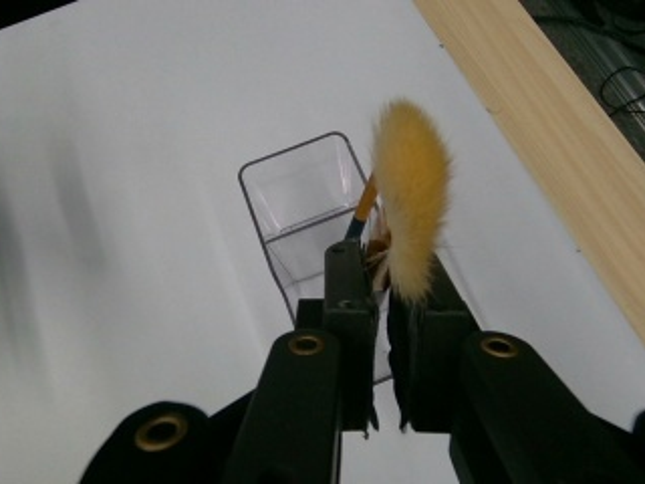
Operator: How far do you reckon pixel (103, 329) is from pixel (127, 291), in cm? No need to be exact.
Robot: It comes to 3 centimetres.
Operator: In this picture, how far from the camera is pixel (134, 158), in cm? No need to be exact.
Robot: Maybe 36 centimetres.
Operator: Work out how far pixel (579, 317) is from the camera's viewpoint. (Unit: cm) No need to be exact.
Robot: Depth: 30 centimetres.
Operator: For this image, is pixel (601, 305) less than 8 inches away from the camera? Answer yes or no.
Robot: No.
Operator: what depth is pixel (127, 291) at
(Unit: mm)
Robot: The depth is 328 millimetres.
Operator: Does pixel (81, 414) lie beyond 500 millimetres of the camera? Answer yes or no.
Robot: No.
